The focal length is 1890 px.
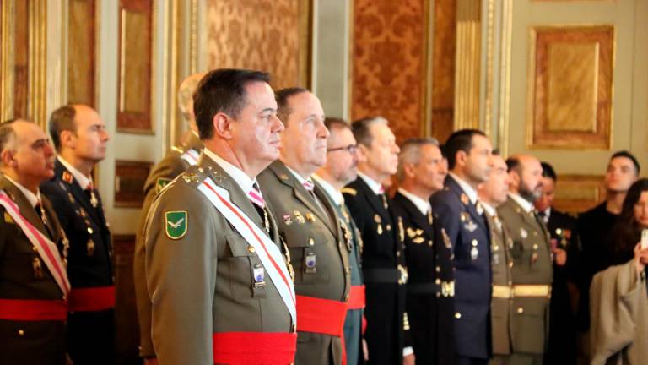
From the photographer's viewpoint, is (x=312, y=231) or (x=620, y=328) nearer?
(x=312, y=231)

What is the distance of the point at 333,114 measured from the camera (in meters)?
12.8

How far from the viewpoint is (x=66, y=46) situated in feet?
32.5

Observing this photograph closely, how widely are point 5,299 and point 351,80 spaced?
625 cm

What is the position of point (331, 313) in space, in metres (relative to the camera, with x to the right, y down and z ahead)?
(0.02, 0.42, 6.04)

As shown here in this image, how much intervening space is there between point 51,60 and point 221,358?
539 centimetres

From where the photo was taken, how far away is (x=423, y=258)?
336 inches

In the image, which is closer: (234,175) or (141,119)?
(234,175)

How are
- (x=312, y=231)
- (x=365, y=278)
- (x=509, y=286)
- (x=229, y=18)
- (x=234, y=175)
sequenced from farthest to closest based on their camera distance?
1. (x=229, y=18)
2. (x=509, y=286)
3. (x=365, y=278)
4. (x=312, y=231)
5. (x=234, y=175)

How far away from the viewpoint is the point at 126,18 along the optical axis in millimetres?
10527

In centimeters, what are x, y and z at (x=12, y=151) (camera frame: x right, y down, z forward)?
(-129, -13, 781)

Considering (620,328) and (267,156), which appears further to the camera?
(620,328)

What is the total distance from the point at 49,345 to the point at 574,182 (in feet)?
20.8

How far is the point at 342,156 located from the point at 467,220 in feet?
6.87

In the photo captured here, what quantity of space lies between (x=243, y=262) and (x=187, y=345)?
0.34m

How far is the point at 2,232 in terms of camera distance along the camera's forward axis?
7.29 meters

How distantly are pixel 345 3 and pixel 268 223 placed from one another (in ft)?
26.6

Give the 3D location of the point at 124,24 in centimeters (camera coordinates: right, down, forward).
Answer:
(-111, -88, 1051)

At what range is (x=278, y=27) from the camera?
12.4 metres

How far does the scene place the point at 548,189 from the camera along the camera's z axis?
11.8 metres

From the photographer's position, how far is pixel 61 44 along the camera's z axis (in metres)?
9.86

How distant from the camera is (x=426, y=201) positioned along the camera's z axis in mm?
8876

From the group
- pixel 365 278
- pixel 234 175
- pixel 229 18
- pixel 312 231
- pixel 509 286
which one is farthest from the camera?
pixel 229 18
